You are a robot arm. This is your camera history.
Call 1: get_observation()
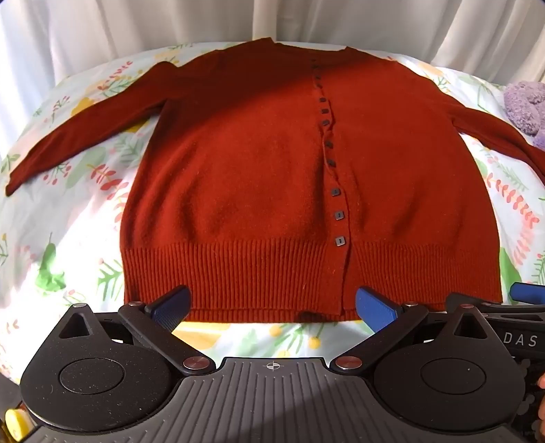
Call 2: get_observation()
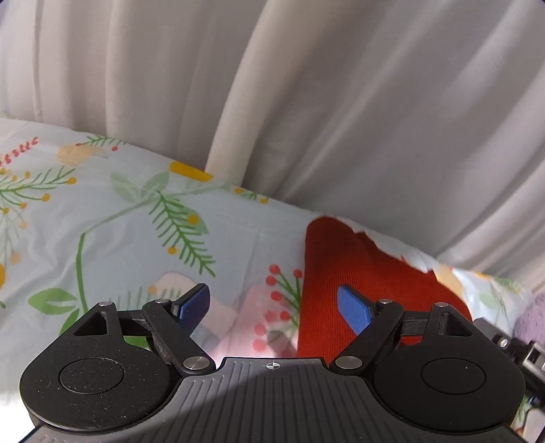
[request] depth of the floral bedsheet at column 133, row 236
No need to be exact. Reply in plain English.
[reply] Judging by eye, the floral bedsheet at column 133, row 236 is 24 cm from the camera.
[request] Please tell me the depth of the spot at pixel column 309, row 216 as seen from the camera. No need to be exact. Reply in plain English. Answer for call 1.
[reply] The depth of the spot at pixel column 309, row 216 is 26 cm.
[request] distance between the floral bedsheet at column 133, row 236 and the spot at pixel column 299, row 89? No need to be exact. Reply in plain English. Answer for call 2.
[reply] The straight-line distance between the floral bedsheet at column 133, row 236 and the spot at pixel column 299, row 89 is 25 cm.
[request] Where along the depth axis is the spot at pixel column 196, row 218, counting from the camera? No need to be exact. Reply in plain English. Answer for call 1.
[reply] The spot at pixel column 196, row 218 lies at roughly 26 cm from the camera.
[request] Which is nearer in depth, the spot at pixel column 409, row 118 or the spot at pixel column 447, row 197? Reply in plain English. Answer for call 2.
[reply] In the depth comparison of the spot at pixel column 409, row 118 and the spot at pixel column 447, row 197, the closer one is the spot at pixel column 409, row 118.
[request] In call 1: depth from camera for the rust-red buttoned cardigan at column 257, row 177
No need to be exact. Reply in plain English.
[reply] Looking through the camera, the rust-red buttoned cardigan at column 257, row 177 is about 29 cm away.
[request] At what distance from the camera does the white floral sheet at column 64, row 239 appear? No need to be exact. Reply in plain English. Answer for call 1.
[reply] Judging by eye, the white floral sheet at column 64, row 239 is 25 cm from the camera.
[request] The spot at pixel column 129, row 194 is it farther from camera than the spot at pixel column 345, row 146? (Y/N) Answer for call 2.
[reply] N
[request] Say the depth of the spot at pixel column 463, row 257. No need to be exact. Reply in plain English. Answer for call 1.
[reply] The range from the camera to the spot at pixel column 463, row 257 is 24 cm.
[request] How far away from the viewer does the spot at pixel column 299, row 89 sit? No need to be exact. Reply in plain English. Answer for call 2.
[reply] The distance between the lens and the spot at pixel column 299, row 89 is 29 cm.
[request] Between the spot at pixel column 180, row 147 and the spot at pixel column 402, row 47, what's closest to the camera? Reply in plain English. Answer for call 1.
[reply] For the spot at pixel column 180, row 147 versus the spot at pixel column 402, row 47, closer to the camera is the spot at pixel column 180, row 147.
